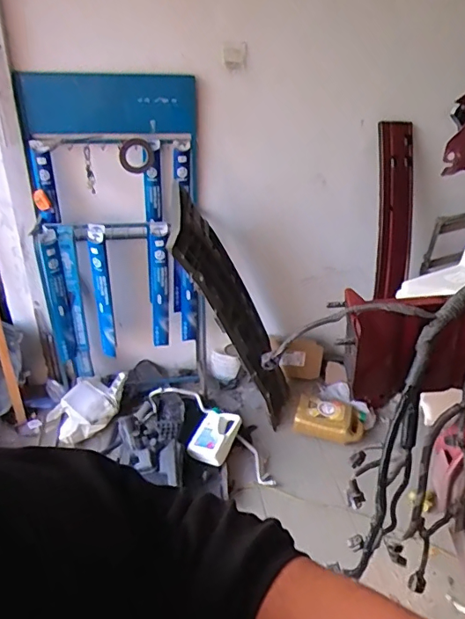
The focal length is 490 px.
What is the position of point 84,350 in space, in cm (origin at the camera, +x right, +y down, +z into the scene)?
(-58.1, 16.1, 194.7)

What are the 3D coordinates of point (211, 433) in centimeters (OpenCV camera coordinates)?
(-7.9, 47.1, 188.1)

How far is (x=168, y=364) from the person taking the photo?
227.1 centimetres

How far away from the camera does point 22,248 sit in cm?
183.8

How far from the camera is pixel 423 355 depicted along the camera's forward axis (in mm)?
533

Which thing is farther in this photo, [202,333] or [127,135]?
[202,333]

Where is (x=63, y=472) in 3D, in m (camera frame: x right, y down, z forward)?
(-0.114, 0.110, 0.334)

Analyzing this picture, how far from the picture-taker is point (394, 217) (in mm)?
1942

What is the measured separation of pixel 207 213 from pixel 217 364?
69.9 centimetres

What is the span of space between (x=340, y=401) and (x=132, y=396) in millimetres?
901

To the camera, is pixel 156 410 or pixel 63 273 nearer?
pixel 63 273

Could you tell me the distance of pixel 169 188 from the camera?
1.783 meters

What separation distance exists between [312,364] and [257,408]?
1.195ft

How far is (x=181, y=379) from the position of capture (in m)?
2.226

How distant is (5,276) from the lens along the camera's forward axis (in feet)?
6.454

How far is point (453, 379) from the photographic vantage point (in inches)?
23.46

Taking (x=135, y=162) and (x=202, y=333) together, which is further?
(x=202, y=333)

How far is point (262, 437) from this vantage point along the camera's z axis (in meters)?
2.030

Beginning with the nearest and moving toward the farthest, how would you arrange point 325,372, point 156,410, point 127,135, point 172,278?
point 127,135 < point 172,278 < point 156,410 < point 325,372

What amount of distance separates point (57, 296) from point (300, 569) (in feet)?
5.119

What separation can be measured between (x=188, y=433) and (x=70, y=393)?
0.484 meters

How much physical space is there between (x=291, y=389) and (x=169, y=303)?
31.12 inches

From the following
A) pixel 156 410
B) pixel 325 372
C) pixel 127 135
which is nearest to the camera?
pixel 127 135
